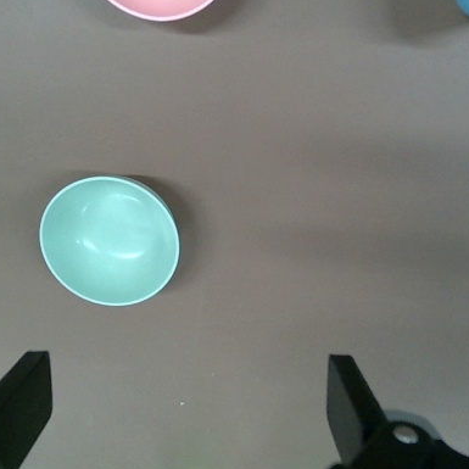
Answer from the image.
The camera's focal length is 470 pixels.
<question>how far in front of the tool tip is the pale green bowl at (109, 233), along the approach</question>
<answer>33.3 cm forward.</answer>
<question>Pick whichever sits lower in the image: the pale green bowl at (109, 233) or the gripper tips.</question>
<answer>The gripper tips are lower in the image.</answer>
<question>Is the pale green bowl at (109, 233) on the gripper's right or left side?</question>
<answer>My answer: left.</answer>
